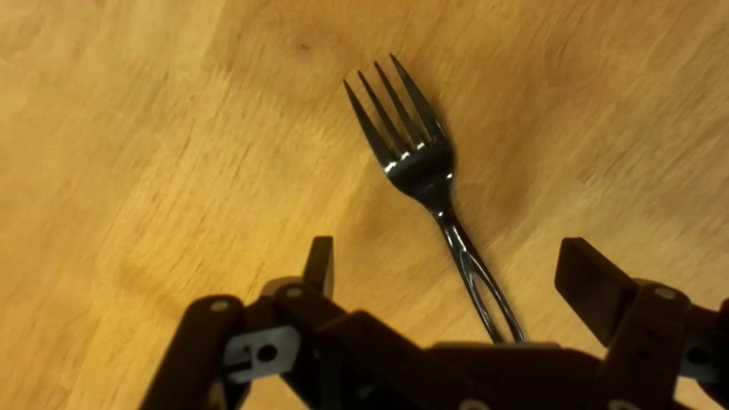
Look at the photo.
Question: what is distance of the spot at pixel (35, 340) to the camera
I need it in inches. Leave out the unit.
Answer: 9

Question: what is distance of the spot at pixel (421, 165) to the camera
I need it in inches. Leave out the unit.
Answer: 6

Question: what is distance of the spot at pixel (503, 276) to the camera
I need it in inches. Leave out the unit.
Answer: 7

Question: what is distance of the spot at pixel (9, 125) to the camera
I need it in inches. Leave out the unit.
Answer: 7

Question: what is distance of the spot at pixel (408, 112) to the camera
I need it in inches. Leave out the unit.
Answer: 6

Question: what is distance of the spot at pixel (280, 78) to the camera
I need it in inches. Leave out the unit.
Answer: 6

